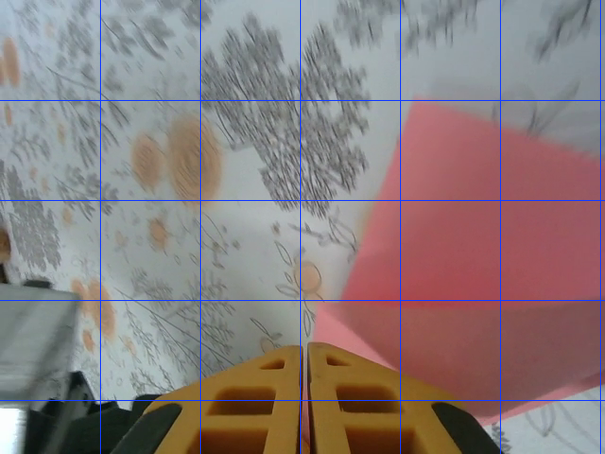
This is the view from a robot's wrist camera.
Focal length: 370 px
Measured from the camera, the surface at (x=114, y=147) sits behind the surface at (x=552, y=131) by 13.5 cm.
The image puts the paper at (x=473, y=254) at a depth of 9.4 cm.
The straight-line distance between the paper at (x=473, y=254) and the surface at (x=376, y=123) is 4.5 cm.
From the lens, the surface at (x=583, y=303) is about 7.9 cm away.
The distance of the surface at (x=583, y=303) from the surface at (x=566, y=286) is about 0.5 cm.
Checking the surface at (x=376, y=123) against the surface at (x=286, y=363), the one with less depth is the surface at (x=286, y=363).
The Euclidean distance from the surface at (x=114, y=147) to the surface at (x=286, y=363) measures 18.8 cm.
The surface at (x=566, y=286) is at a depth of 8.2 cm.
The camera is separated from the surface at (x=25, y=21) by 27.2 cm.
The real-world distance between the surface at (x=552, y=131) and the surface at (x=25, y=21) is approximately 34.7 cm.
